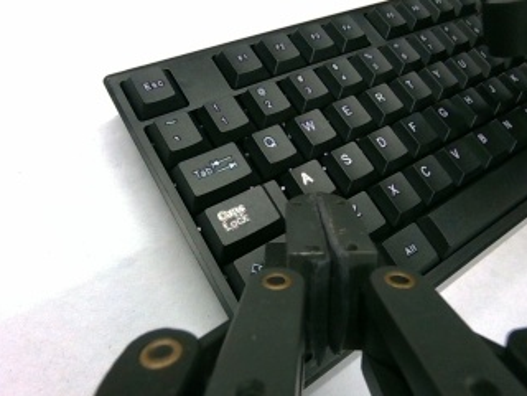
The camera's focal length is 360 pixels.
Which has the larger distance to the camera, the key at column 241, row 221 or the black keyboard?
The black keyboard
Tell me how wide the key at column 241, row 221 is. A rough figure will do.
1 inch
